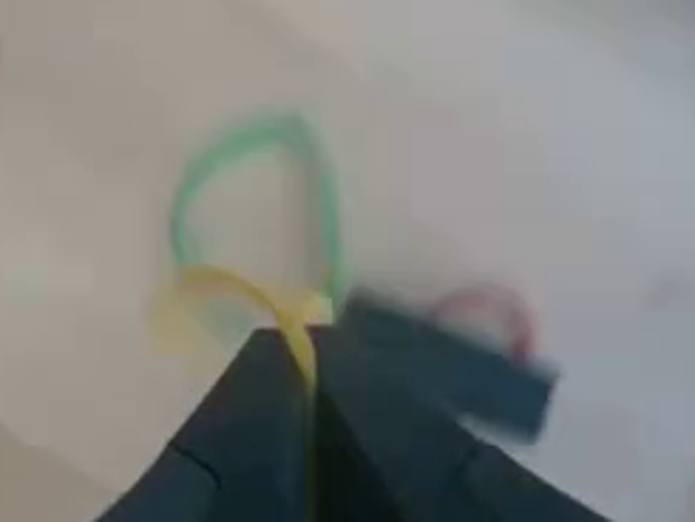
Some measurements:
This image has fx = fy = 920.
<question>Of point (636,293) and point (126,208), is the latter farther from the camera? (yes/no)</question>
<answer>No</answer>
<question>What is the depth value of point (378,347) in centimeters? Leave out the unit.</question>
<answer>27.4</answer>
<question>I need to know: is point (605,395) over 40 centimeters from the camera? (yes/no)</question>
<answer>No</answer>
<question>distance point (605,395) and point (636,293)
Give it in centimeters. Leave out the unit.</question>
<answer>3.5</answer>
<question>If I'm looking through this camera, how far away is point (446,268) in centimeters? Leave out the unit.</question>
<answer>29.5</answer>
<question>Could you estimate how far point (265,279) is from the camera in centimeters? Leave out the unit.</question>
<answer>27.6</answer>
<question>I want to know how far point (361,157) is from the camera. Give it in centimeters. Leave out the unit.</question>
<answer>29.3</answer>
